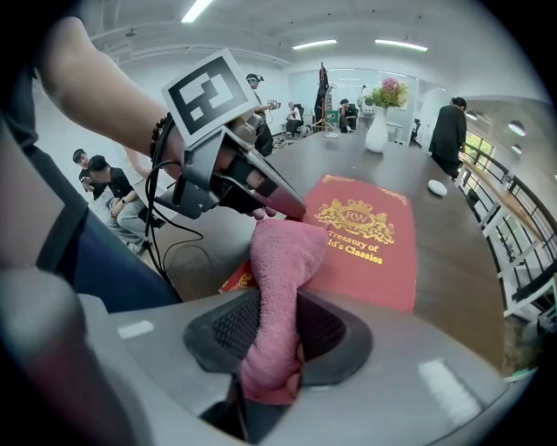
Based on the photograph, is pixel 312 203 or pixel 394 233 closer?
pixel 394 233

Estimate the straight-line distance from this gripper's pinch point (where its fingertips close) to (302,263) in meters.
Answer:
0.033

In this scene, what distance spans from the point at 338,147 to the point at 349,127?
346.2cm

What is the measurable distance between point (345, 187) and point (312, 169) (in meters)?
0.205

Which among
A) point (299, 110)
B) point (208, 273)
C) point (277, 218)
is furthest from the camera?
point (299, 110)

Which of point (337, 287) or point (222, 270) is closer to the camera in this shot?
point (337, 287)

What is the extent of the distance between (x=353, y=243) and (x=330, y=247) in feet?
0.096

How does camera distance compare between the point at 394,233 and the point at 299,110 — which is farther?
the point at 299,110

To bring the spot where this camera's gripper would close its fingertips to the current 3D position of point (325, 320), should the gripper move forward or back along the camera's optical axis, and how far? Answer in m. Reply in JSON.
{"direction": "back", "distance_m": 0.042}

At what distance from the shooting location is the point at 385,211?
0.163m

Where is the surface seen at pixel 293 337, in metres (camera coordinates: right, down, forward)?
(0.012, 0.089, 0.083)

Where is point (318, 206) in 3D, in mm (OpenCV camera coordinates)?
(59, -24, 190)

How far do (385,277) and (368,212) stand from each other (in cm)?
9.6

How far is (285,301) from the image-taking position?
0.091 metres

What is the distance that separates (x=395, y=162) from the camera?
1.301ft

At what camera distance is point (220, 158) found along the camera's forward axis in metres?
0.107

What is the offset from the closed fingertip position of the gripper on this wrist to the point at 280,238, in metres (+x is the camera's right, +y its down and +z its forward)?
(0.009, -0.039, 0.011)

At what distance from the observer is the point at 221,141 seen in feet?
0.273

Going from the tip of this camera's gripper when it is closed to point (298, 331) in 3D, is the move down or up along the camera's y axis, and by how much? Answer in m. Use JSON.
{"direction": "down", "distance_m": 0.033}

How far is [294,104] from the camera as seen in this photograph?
3.232 metres

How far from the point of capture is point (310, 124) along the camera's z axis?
141.82 inches

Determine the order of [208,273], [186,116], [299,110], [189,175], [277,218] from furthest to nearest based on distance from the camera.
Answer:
[299,110]
[277,218]
[208,273]
[189,175]
[186,116]

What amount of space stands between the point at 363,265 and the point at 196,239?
27.8 centimetres

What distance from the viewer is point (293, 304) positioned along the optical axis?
0.093 m

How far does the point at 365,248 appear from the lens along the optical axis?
131 millimetres

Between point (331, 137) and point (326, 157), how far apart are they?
405 millimetres

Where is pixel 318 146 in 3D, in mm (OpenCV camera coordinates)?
(192, -371, 573)
